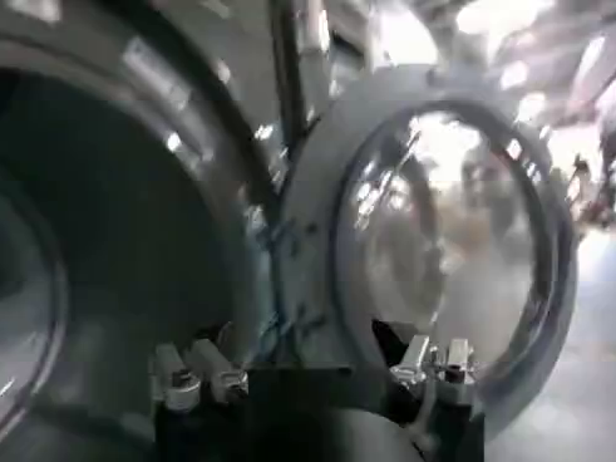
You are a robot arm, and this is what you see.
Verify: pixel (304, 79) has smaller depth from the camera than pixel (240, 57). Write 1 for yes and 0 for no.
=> 0
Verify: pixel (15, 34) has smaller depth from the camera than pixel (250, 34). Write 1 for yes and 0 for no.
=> 1
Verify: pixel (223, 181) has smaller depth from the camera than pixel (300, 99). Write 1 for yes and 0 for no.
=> 1
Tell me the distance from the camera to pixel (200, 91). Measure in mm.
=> 444 millimeters.
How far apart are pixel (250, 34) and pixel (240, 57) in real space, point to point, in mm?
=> They're about 50 millimeters apart.
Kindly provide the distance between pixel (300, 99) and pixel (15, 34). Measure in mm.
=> Straight line: 428 millimeters.
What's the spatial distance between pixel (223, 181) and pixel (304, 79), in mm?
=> Roughly 281 millimeters in a straight line.
